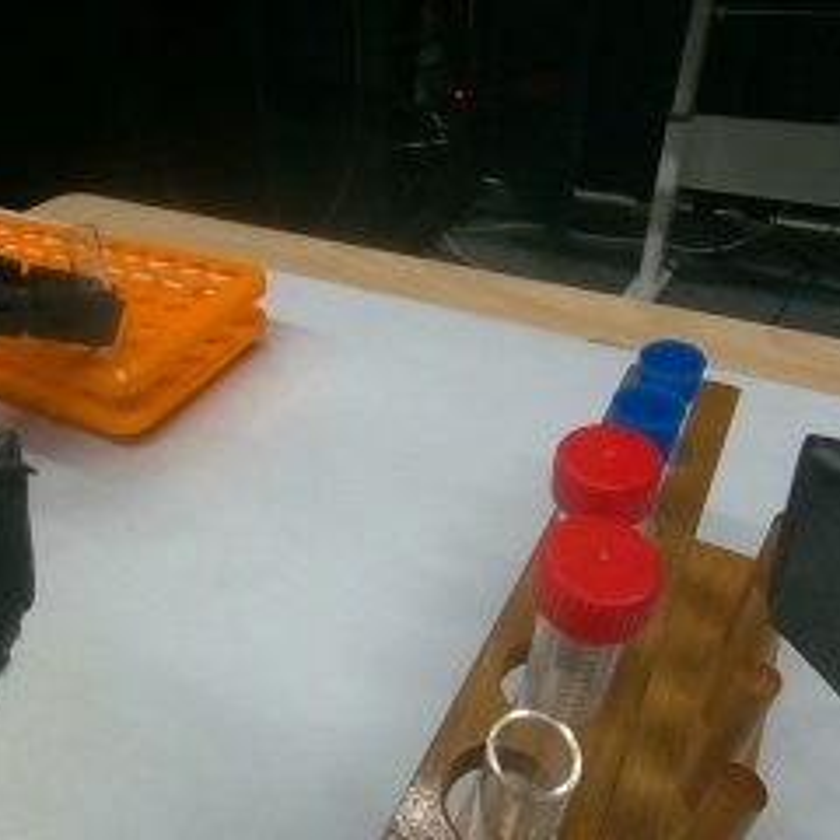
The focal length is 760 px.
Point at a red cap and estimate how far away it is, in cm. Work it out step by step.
Location: (596, 568)
Edge pixels: (533, 579), (659, 579)
Apparent size = 659 - 533 = 126 px
Actual size ≈ 2.0 cm
Depth = focal length * actual size / apparent size = 760 * 2.0 / 126 = 12.1 cm
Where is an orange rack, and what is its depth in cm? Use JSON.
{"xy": [106, 390], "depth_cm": 35.5}
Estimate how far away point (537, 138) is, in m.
1.755
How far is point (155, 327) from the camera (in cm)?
38.6
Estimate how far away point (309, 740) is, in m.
0.248
